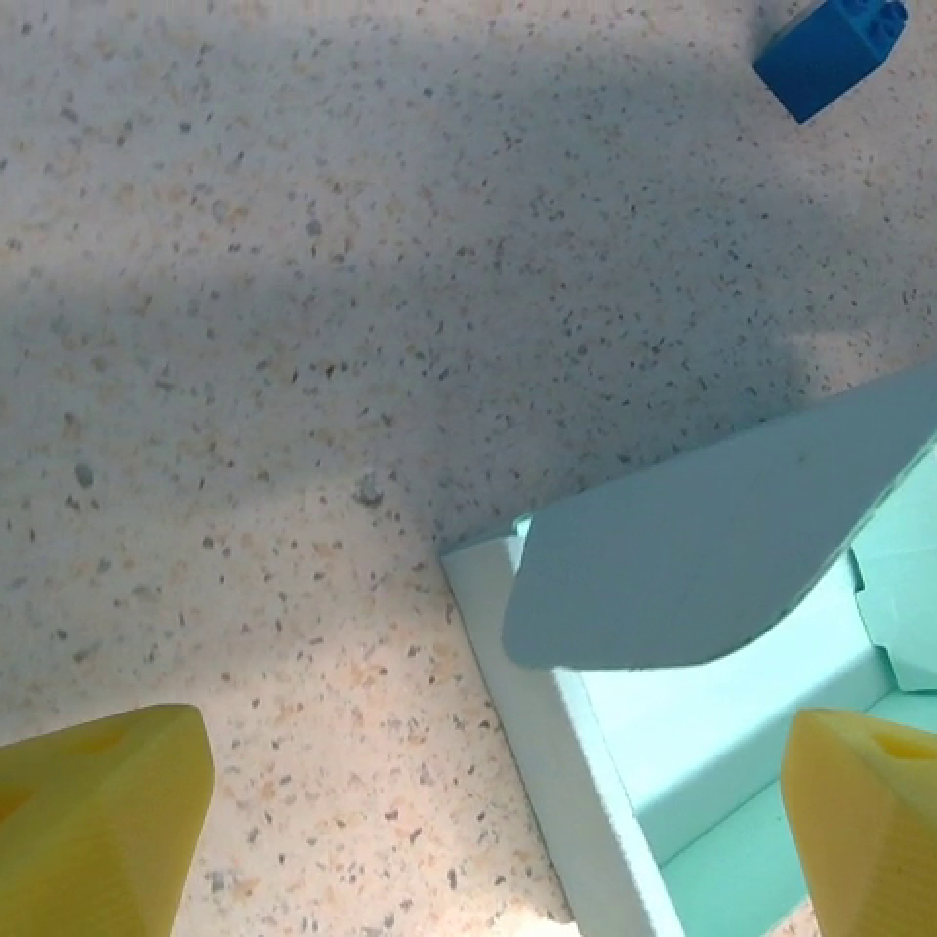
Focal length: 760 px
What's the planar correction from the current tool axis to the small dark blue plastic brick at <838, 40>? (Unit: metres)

Move 0.126m right and 0.087m up.

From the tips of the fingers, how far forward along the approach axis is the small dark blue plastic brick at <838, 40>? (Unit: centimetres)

Close to 25.7cm.

